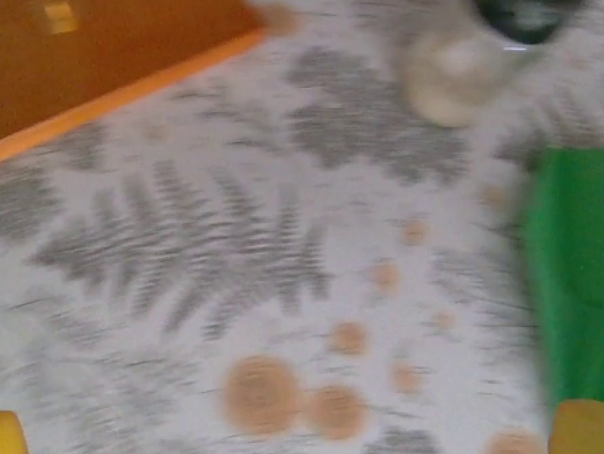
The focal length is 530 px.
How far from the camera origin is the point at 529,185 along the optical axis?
35.5cm

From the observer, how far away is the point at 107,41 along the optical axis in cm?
30.0

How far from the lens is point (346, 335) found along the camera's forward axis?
292mm

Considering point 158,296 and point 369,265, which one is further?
point 369,265

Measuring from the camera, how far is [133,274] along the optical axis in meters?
0.275

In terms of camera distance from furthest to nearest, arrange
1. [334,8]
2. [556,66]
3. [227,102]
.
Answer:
1. [556,66]
2. [334,8]
3. [227,102]

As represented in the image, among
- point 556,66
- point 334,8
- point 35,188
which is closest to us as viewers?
point 35,188

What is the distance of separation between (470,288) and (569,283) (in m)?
0.057

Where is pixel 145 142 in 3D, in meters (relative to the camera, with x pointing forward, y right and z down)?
(0.302, -0.091, -0.049)

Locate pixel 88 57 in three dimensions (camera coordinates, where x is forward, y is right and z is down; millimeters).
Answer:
(294, -121, -96)

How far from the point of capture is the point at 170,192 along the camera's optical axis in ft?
0.971

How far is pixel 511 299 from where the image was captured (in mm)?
323

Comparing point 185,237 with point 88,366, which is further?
point 185,237

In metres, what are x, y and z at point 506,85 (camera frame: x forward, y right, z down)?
(0.317, 0.120, -0.083)

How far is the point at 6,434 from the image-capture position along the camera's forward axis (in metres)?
0.086

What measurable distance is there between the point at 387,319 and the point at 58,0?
0.262 meters

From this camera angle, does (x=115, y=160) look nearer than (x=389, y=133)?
Yes

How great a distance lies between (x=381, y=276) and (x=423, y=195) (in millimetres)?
62

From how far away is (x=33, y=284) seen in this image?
262mm

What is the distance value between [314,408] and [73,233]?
6.23 inches

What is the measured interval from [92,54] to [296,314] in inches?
7.35

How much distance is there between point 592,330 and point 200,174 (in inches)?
9.48

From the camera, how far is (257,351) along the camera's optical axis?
0.910 feet
